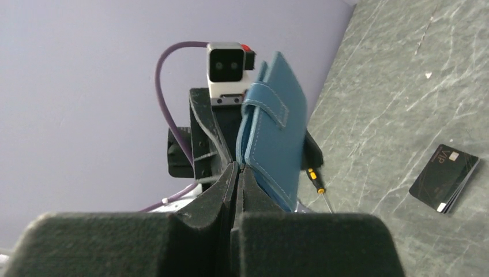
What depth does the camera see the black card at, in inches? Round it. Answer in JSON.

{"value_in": 14}

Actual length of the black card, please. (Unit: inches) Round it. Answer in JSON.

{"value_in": 3}

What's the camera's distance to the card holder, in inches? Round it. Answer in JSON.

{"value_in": 6}

